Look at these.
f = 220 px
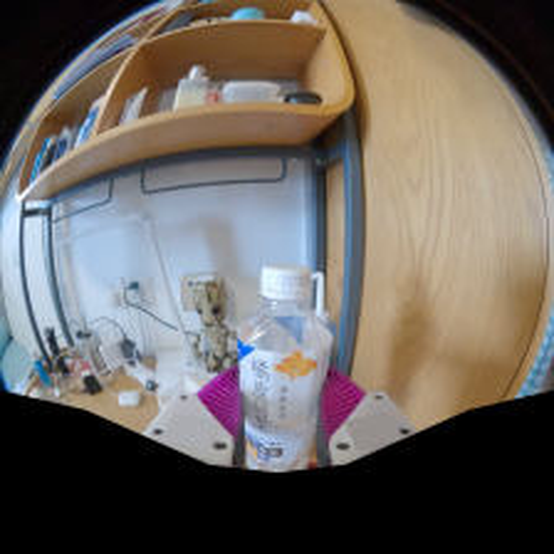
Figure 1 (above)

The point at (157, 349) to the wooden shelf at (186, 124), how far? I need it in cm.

In the real scene, the point at (157, 349) and the wooden shelf at (186, 124) are separated by 57.0 centimetres, point to point.

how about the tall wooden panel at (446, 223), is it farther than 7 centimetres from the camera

yes

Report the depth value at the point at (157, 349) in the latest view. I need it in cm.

The estimated depth of the point at (157, 349) in the latest view from the camera is 52.9 centimetres.

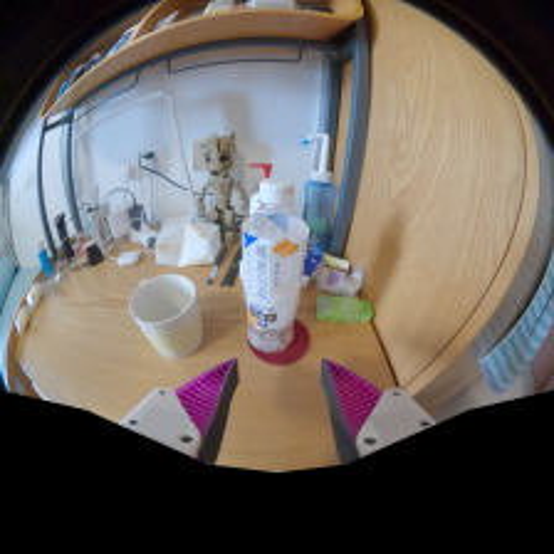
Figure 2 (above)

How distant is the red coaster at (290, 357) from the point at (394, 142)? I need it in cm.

A string stretched from the point at (394, 142) to the red coaster at (290, 357) would measure 33.3 centimetres.

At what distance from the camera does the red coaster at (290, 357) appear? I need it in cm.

The camera sees the red coaster at (290, 357) at a depth of 26.8 centimetres.

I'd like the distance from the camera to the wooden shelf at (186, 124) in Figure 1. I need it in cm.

The distance between the lens and the wooden shelf at (186, 124) in Figure 1 is 22.6 centimetres.

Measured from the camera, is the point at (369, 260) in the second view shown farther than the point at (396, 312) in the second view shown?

yes

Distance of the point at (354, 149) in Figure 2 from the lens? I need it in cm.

The distance between the lens and the point at (354, 149) in Figure 2 is 31.3 centimetres.

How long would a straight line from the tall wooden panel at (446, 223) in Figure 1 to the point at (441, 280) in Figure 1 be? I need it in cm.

The segment joining the tall wooden panel at (446, 223) in Figure 1 and the point at (441, 280) in Figure 1 has a length of 6.2 centimetres.

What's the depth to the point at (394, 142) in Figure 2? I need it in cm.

Looking through the camera, the point at (394, 142) in Figure 2 is about 22.7 centimetres away.

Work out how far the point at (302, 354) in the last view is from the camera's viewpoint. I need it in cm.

From where the picture was taken, the point at (302, 354) in the last view is about 27.2 centimetres away.

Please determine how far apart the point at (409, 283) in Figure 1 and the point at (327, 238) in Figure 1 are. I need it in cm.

From the point at (409, 283) in Figure 1 to the point at (327, 238) in Figure 1 it is 28.1 centimetres.

